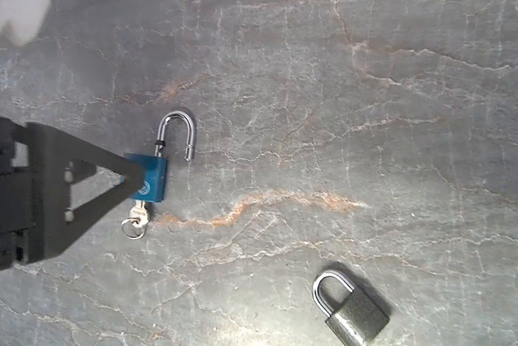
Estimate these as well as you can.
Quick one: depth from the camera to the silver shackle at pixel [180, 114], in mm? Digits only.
282
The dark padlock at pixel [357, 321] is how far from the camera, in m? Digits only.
0.216
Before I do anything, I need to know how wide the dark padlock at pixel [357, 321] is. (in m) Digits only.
0.031
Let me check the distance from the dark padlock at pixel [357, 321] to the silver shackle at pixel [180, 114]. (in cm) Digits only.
20.3
